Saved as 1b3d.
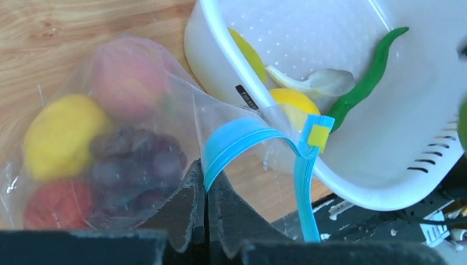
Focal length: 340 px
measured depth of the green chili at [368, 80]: 453 mm
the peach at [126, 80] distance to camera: 316 mm
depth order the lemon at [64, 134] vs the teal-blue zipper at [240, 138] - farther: the lemon
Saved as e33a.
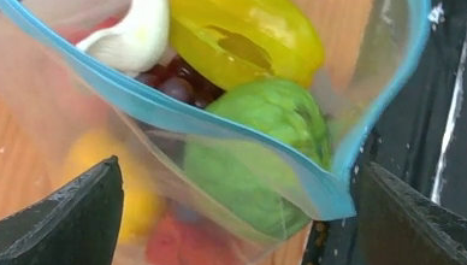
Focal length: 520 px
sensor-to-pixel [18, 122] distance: 367 mm
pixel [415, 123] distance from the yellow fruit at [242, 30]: 165 mm
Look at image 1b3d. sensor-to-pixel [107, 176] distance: 279 mm
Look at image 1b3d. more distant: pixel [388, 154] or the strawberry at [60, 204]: pixel [388, 154]
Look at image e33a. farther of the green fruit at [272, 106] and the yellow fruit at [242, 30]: the yellow fruit
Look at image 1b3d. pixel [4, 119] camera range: 299 mm
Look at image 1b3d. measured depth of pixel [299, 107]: 361 mm
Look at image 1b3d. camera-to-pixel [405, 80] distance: 475 mm
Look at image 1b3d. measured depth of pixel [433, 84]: 438 mm
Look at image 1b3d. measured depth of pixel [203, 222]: 92 mm
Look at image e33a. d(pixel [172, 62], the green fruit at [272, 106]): 87 mm
